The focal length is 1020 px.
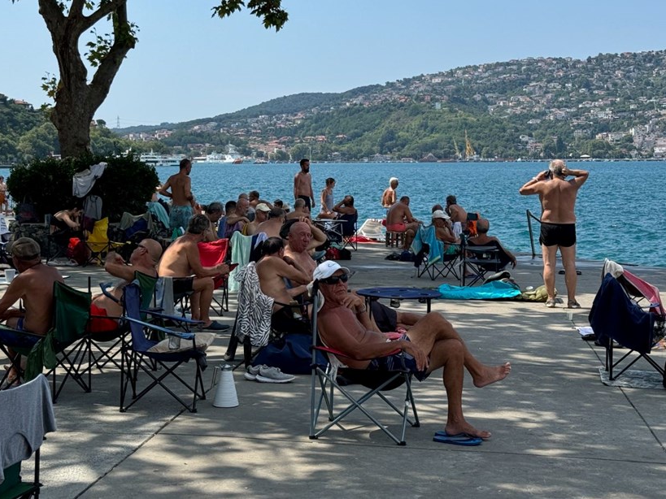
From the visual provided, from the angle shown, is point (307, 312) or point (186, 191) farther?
point (186, 191)

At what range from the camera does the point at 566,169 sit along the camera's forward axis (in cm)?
1202

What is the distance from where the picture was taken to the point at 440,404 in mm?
7239

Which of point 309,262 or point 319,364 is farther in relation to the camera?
point 309,262

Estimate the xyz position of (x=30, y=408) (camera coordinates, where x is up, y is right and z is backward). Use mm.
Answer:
(-635, -1209, -4031)

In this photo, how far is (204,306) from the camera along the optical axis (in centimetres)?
1008

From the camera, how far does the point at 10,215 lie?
31917 mm

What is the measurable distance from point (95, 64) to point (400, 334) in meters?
14.3

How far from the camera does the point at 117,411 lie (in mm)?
6857

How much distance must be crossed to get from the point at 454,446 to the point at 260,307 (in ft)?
7.24

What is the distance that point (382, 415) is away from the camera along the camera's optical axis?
687 cm

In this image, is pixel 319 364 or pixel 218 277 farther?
pixel 218 277

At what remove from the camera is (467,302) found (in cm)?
1263

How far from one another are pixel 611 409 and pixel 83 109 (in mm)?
13137

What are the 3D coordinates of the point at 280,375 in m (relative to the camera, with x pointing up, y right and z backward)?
(-0.98, -0.41, -7.96)

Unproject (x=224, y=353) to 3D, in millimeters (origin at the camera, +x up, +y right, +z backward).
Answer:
(-927, -967, -9063)

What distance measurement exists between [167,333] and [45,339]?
0.82 m

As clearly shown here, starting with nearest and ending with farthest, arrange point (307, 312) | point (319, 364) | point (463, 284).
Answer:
1. point (319, 364)
2. point (307, 312)
3. point (463, 284)

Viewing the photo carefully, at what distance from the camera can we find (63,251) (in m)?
16.3

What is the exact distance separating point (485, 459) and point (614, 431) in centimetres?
114

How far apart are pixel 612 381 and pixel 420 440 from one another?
2.35m

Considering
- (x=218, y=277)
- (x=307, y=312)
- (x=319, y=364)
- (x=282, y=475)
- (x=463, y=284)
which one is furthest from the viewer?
(x=463, y=284)

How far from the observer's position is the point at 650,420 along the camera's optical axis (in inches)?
269
